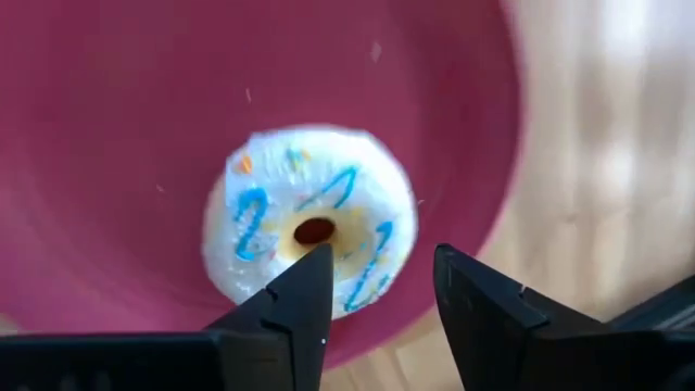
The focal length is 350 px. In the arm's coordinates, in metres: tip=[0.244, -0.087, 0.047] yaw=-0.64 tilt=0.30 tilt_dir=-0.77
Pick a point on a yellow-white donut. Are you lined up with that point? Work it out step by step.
Yellow-white donut: at (310, 173)
Spot straight below the gripper: (363, 224)
Gap right in the picture: about -0.020 m
Gap up in the picture: about 0.023 m
Picture right, in the arm's axes = (cos(yaw), sin(yaw)) = (cos(-0.64), sin(-0.64)) = (0.802, -0.597)
Picture up, in the arm's axes = (-sin(yaw), cos(yaw)) = (0.597, 0.802)
Move = gap right * picture right + gap up * picture up = -0.020 * (0.802, -0.597) + 0.023 * (0.597, 0.802) = (-0.002, 0.030) m
Goal = tip + move = (0.244, -0.087) + (-0.002, 0.030) = (0.242, -0.057) m
Distance to move = sqrt((-0.002)^2 + 0.030^2) = 0.030 m
Lined up (within 0.02 m)? 0.030 >= 0.02, so no
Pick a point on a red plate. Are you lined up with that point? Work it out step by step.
Red plate: at (143, 80)
Spot straight below the gripper: (363, 224)
Gap right in the picture: about -0.071 m
Gap up in the picture: about 0.050 m
Picture right, in the arm's axes = (cos(yaw), sin(yaw)) = (cos(-0.64), sin(-0.64)) = (0.802, -0.597)
Picture up, in the arm's axes = (-sin(yaw), cos(yaw)) = (0.597, 0.802)
Move = gap right * picture right + gap up * picture up = -0.071 * (0.802, -0.597) + 0.050 * (0.597, 0.802) = (-0.027, 0.082) m
Goal = tip + move = (0.244, -0.087) + (-0.027, 0.082) = (0.217, -0.005) m
Distance to move = sqrt((-0.027)^2 + 0.082^2) = 0.086 m
Lined up (within 0.02 m)? 0.086 >= 0.02, so no
